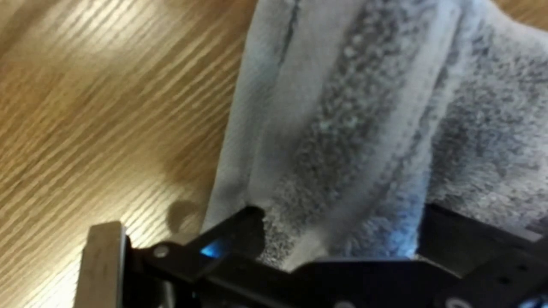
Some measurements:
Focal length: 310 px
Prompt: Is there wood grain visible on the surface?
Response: Yes, there is.

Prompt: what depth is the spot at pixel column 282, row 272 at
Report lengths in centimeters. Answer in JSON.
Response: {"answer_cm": 8.3}

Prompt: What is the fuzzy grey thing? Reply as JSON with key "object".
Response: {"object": "towel"}

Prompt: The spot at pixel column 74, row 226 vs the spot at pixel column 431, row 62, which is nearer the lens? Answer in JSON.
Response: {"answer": "spot at pixel column 431, row 62"}

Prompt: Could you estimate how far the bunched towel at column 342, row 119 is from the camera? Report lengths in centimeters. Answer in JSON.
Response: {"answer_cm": 11.7}

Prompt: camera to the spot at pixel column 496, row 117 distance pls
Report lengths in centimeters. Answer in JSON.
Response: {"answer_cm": 12.0}

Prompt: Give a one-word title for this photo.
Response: Towel

